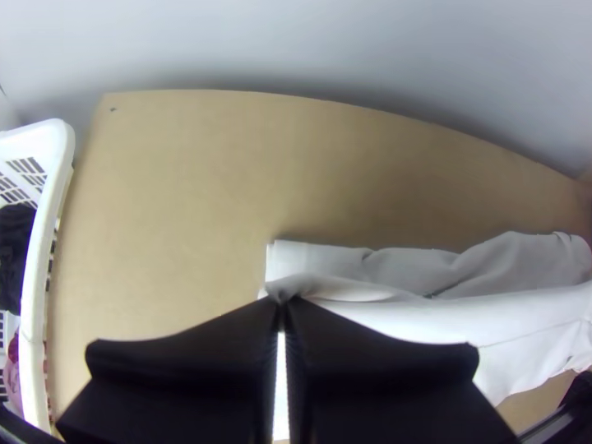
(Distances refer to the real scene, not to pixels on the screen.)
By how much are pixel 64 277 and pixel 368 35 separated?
0.455 m

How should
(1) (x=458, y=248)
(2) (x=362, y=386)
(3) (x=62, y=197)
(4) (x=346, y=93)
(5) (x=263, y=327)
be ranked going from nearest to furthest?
(2) (x=362, y=386)
(5) (x=263, y=327)
(3) (x=62, y=197)
(1) (x=458, y=248)
(4) (x=346, y=93)

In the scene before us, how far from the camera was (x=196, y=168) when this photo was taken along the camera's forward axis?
0.247 m

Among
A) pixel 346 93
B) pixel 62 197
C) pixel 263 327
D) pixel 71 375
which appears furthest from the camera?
pixel 346 93

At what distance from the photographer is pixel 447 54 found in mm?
329

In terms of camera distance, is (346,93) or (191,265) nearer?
(191,265)

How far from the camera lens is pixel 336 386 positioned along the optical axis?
1.55 inches

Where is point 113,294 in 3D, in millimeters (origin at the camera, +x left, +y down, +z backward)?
(152, 61, -196)

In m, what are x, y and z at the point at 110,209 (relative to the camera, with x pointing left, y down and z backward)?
(0.168, -0.012, -0.219)

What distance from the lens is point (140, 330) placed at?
19.1 centimetres

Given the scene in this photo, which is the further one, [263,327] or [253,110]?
[253,110]

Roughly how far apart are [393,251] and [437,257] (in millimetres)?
45

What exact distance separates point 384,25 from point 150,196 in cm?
35.5

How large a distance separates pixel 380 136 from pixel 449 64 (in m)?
0.214

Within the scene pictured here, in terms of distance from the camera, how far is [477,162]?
12.91 inches

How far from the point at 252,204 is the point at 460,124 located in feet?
1.529

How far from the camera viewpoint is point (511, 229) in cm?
30.4

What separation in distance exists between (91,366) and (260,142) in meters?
0.254

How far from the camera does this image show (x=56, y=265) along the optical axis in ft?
0.624

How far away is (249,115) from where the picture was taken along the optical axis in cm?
27.8

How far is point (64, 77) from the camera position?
32.3cm

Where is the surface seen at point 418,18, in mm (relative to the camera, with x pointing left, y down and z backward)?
(-167, -271, -280)

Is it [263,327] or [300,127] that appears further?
[300,127]
